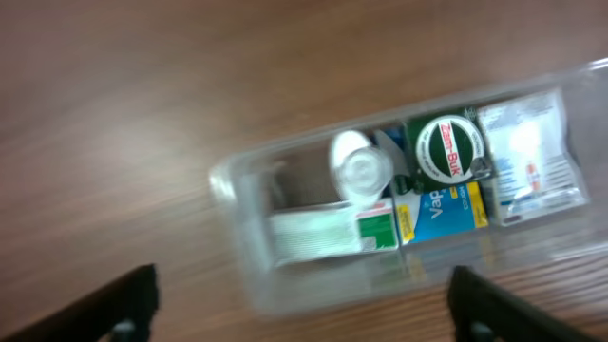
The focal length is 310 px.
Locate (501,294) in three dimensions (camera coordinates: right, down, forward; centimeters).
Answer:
(4.7, 2.9, 7.3)

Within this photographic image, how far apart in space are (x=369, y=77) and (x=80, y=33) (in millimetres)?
344

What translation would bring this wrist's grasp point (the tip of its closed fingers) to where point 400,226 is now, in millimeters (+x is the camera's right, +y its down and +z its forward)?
(93, 19, 201)

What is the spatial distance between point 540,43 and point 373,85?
0.571 ft

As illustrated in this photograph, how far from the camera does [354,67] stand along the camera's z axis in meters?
0.334

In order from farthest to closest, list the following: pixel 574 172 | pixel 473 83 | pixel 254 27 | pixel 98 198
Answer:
pixel 98 198 → pixel 254 27 → pixel 473 83 → pixel 574 172

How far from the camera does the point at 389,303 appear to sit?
337 mm

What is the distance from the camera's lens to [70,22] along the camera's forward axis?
14.34 inches

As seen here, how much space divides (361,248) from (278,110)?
17.1 cm

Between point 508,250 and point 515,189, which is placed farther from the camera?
point 508,250

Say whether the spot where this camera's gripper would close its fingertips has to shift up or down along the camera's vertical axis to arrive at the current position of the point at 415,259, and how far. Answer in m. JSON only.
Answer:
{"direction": "down", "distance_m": 0.062}

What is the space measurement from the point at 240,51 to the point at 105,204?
241mm

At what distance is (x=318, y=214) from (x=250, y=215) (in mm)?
88

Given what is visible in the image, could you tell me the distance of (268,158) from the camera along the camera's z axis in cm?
34.5

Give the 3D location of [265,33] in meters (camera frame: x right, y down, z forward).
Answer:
(-0.044, -0.153, 0.342)

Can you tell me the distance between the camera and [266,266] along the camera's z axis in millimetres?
348

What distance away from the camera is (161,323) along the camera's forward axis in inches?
14.25

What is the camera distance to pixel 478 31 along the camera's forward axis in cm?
32.0

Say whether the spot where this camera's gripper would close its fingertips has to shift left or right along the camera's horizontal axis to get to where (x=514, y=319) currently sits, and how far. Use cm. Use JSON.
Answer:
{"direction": "right", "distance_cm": 4.6}

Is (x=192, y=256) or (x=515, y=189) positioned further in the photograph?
(x=192, y=256)

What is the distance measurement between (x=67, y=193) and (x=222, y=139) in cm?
20.5

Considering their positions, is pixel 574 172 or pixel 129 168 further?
pixel 129 168

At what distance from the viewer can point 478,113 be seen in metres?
0.277

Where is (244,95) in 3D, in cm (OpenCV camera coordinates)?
(-6.7, -8.5, 34.6)

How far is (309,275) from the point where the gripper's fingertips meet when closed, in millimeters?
262

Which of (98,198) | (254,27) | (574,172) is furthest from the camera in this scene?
(98,198)

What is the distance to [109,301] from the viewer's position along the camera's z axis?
0.073 metres
